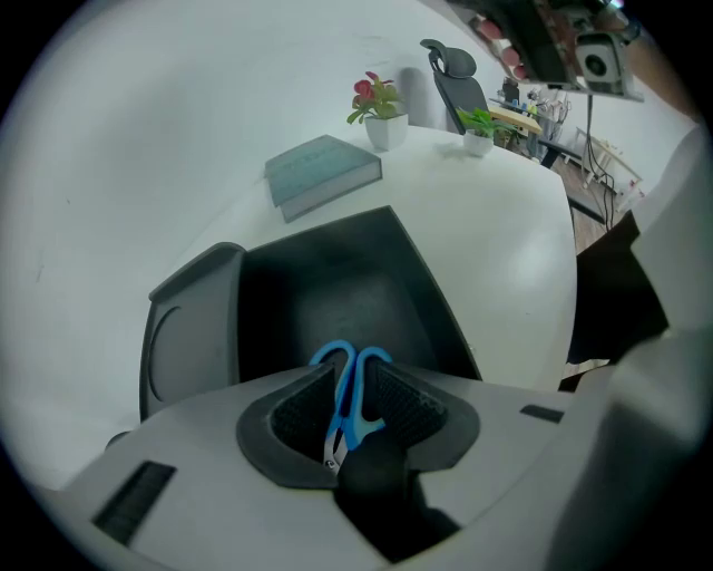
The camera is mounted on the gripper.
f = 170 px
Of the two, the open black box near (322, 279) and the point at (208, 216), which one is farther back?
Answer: the point at (208, 216)
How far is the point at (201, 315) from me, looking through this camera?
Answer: 9.9 cm
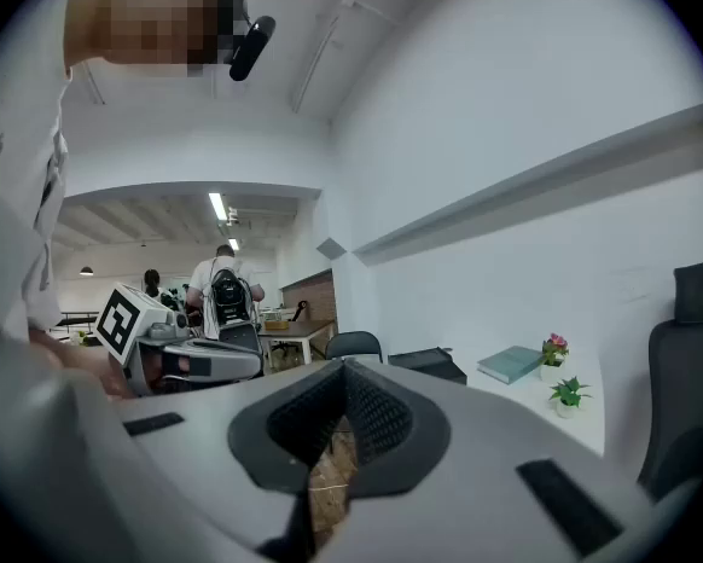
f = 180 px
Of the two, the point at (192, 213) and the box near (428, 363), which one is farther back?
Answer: the point at (192, 213)
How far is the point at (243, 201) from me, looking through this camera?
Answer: 291.9 cm
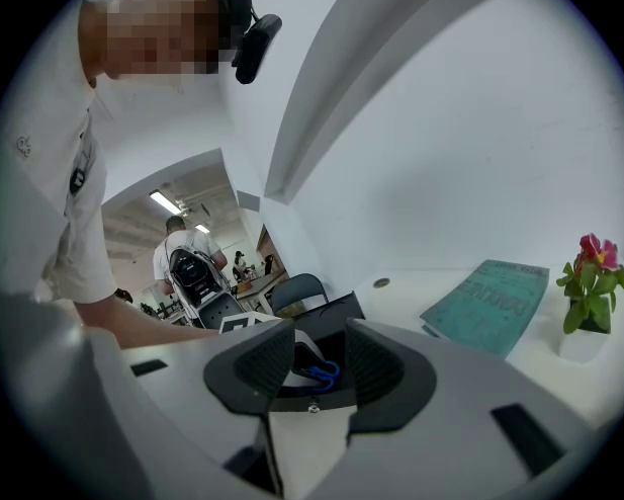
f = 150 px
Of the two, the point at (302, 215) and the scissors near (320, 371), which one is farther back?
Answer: the point at (302, 215)
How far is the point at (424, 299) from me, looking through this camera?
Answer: 33.6 cm
